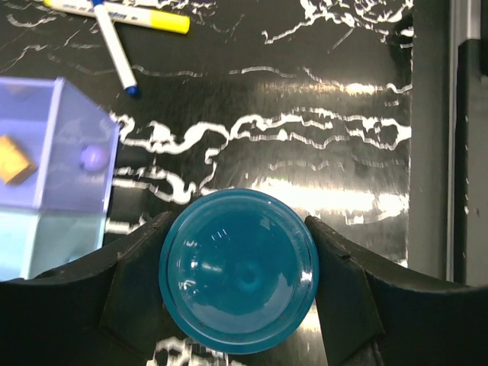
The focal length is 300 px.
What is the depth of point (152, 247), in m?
0.117
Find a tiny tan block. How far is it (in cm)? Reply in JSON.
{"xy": [16, 160], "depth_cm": 22.2}
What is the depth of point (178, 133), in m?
0.240
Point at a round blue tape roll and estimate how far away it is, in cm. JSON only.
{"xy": [239, 271], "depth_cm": 11.9}
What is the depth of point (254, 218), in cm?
12.0
